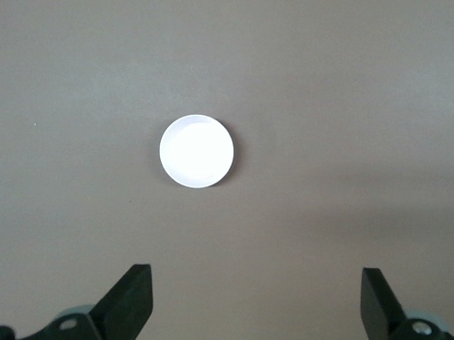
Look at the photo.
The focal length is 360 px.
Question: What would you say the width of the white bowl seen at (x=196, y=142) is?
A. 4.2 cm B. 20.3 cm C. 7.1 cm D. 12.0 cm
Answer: D

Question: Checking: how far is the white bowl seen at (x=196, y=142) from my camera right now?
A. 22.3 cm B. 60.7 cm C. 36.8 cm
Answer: B

